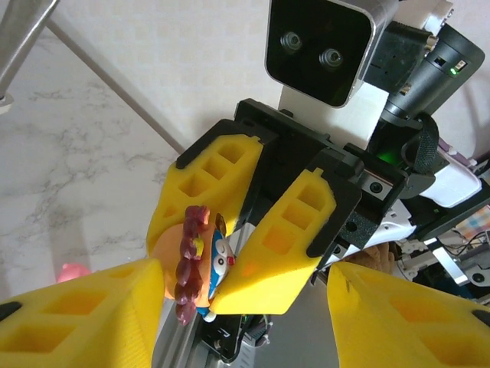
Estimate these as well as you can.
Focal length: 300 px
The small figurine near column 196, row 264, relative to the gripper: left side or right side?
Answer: Left, I think.
